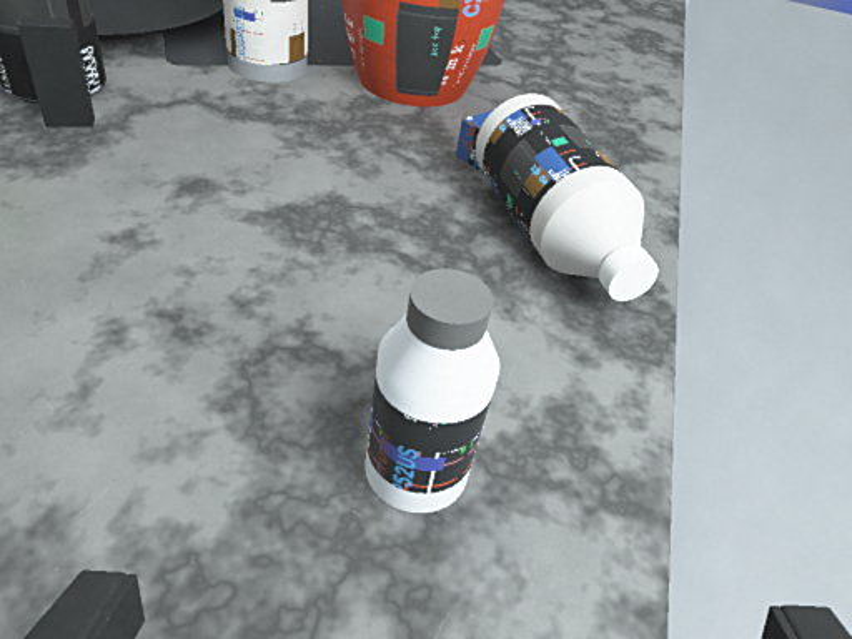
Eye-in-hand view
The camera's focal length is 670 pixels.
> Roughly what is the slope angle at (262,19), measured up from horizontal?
90 deg.
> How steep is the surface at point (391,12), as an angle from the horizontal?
85 deg.
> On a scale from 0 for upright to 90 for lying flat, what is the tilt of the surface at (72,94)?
0 deg.
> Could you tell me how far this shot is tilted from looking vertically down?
48 deg.
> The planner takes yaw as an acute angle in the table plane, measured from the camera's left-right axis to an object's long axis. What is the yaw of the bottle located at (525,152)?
72 deg.
